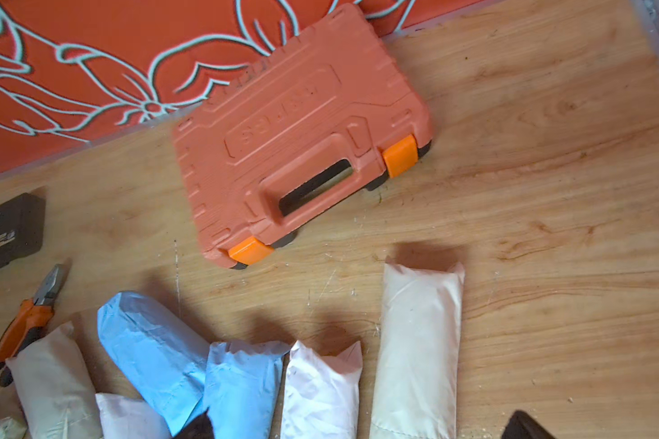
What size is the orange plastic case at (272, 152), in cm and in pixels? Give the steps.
Physical size ≈ 25.7 cm
Edges: (191, 205), (399, 71)
Size in the image = √((399 − 191)² + (205 − 71)²) = 247 px
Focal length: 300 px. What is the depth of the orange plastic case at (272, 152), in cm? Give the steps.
Depth = focal length × physical size ÷ size in the image = 300 × 25.7 ÷ 247 = 31.2 cm
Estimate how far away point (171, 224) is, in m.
0.409
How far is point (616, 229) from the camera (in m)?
0.269
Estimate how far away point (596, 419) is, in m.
0.241
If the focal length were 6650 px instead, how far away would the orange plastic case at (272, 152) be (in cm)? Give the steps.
Depth = focal length × physical size ÷ size in the image = 6650 × 25.7 ÷ 247 = 691.9 cm
